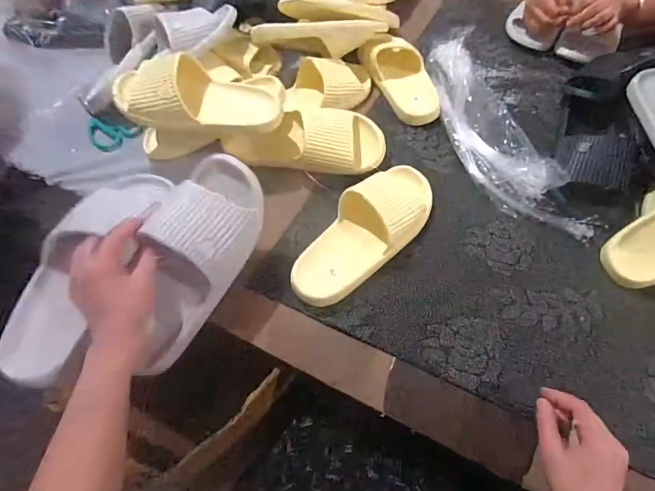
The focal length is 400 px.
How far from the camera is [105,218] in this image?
0.525 m

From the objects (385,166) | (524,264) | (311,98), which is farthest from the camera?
(311,98)

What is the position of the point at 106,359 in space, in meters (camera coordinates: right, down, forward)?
(-0.221, 0.115, 0.426)

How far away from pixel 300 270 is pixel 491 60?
1.921ft

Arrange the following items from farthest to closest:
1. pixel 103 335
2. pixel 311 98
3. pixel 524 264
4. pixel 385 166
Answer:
pixel 311 98, pixel 385 166, pixel 524 264, pixel 103 335

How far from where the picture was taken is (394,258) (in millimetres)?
544

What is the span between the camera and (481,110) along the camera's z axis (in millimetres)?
691

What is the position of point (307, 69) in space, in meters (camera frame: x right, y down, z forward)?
(-0.033, -0.316, 0.706)

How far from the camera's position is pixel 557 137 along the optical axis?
0.637m

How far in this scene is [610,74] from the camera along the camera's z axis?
66.9 centimetres

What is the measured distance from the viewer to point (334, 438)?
0.515 metres

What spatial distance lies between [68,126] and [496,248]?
79.2 centimetres

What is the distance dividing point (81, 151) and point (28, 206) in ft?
0.427

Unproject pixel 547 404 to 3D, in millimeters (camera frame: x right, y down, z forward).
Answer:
(242, 174, 417)

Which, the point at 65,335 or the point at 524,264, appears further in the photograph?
the point at 524,264

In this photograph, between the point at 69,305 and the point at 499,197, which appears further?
the point at 499,197

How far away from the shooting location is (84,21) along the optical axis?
81.1cm

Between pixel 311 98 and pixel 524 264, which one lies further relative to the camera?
pixel 311 98

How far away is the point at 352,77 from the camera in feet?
2.316

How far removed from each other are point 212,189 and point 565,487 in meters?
0.494

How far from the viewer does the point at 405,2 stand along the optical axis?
3.031 feet

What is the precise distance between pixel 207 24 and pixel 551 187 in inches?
25.50

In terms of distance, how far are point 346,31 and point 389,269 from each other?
0.466 meters
